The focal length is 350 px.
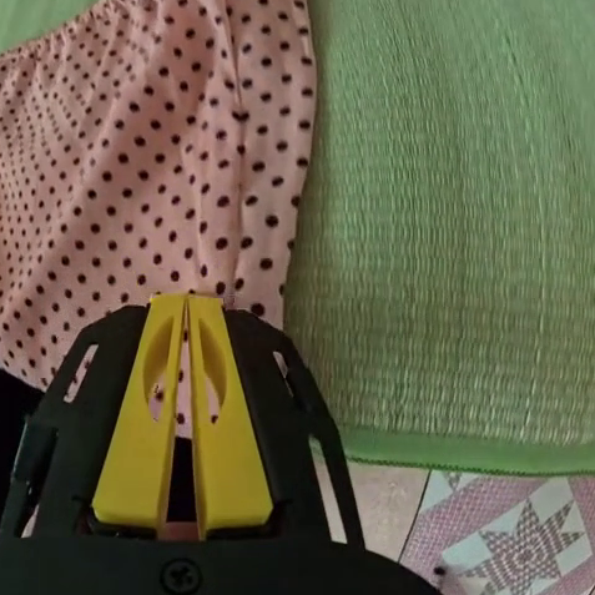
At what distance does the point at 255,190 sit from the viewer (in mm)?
226

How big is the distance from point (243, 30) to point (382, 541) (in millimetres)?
1081

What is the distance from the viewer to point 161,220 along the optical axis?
235 mm

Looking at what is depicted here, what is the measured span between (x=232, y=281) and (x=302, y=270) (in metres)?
0.04

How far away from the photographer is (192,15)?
0.22 m

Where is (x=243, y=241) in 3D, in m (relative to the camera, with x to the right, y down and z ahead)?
(-0.034, -0.037, 0.225)

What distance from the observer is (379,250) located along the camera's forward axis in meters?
0.21

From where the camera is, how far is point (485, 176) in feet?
0.68

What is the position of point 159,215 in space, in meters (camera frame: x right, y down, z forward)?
(-0.097, -0.061, 0.234)

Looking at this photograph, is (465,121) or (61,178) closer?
(465,121)

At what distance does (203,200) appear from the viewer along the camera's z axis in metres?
0.22

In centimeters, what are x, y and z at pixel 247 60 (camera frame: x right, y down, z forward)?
(-2.6, -17.5, 22.7)

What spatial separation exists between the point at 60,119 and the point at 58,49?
0.12 meters

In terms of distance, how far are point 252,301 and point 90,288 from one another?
0.13 m

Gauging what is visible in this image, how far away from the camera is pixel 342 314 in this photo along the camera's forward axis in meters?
0.21

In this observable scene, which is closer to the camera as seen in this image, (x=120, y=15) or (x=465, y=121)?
(x=465, y=121)

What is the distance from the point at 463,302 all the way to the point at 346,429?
0.10 m

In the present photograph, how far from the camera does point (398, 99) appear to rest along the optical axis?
218 mm

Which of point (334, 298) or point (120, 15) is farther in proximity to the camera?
point (120, 15)

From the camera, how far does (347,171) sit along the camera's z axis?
0.22m

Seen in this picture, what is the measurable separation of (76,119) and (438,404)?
1.262ft
